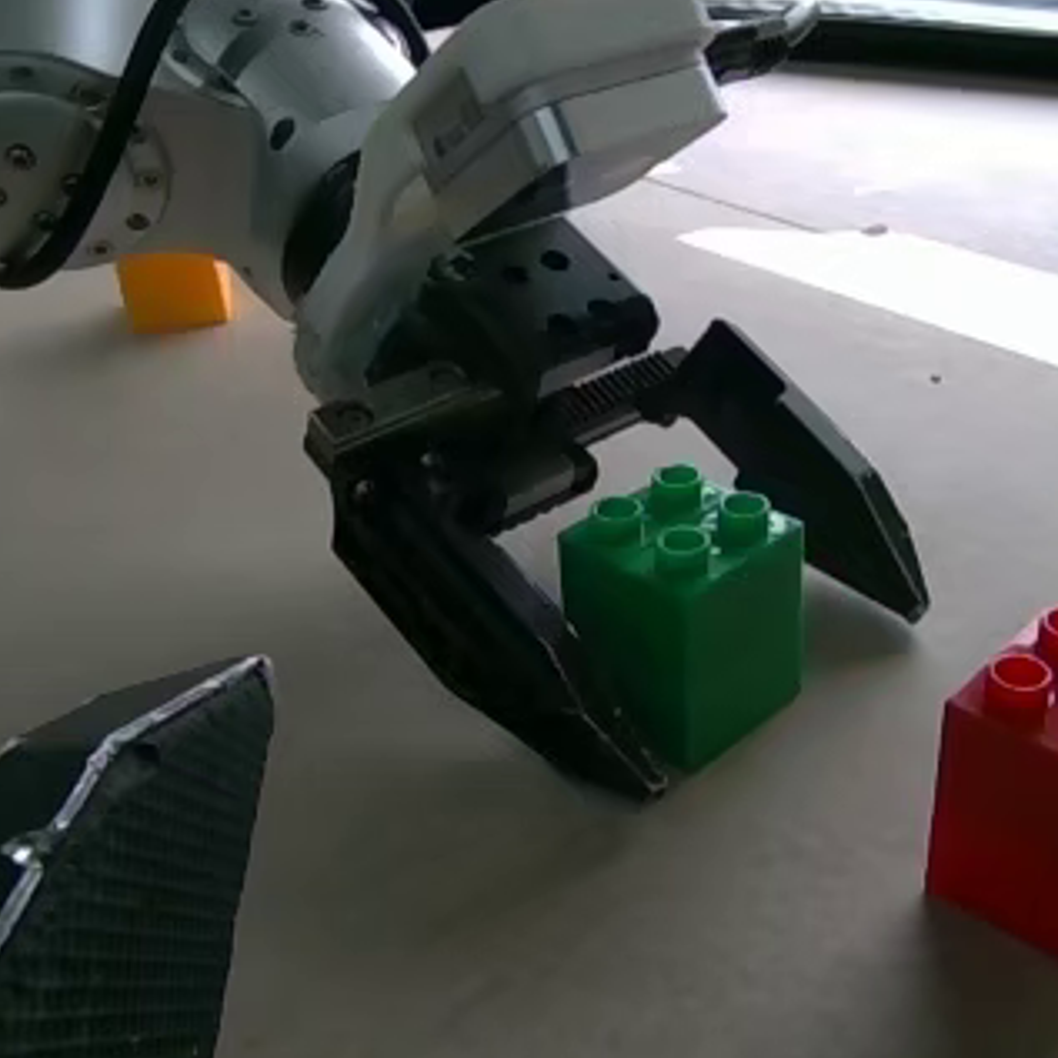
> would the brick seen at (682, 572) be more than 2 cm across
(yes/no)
Yes
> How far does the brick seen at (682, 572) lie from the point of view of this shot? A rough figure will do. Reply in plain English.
The range from the camera to the brick seen at (682, 572) is 21 cm.
